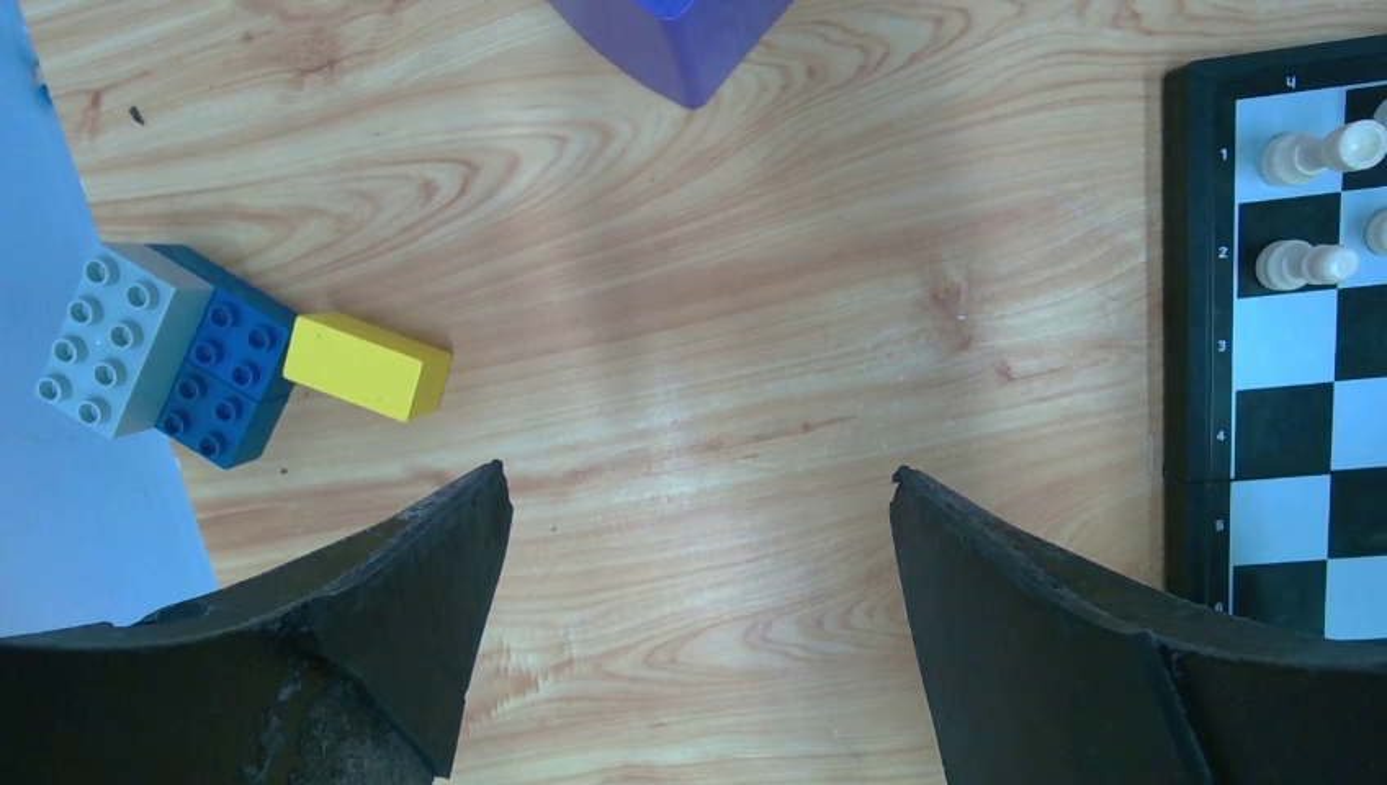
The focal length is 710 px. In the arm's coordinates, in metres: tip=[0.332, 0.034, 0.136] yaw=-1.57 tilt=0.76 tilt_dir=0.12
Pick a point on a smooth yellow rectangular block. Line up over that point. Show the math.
Smooth yellow rectangular block: pixel (354, 360)
Going straight down, the gripper lands at: (734, 401)
Error right in the image ≈ -0.137 m
Error up in the image ≈ 0.014 m
Image right, in the arm's axes = (cos(yaw), sin(yaw)) = (cos(-1.57), sin(-1.57)) = (0.001, -1.000)
Image up, in the arm's axes = (-sin(yaw), cos(yaw)) = (1.000, 0.001)
Move = error right · image right + error up · image up = -0.137 · (0.001, -1.000) + 0.014 · (1.000, 0.001) = (0.014, 0.137) m
New position = tip + move = (0.332, 0.034) + (0.014, 0.137) = (0.346, 0.171) m
Length of the move = √(0.014² + 0.137²) = 0.138 m
Lined up already (within 0.02 m)? 0.138 ≥ 0.02, so no
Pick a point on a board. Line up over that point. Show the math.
Board: pixel (1273, 352)
Going straight down, the gripper lands at: (734, 401)
Error right in the image ≈ 0.184 m
Error up in the image ≈ 0.024 m
Image right, in the arm's axes = (cos(yaw), sin(yaw)) = (cos(-1.57), sin(-1.57)) = (0.001, -1.000)
Image up, in the arm's axes = (-sin(yaw), cos(yaw)) = (1.000, 0.001)
Move = error right · image right + error up · image up = 0.184 · (0.001, -1.000) + 0.024 · (1.000, 0.001) = (0.024, -0.184) m
New position = tip + move = (0.332, 0.034) + (0.024, -0.184) = (0.356, -0.150) m
Length of the move = √(0.024² + (-0.184)²) = 0.186 m
Lined up already (within 0.02 m)? 0.186 ≥ 0.02, so no
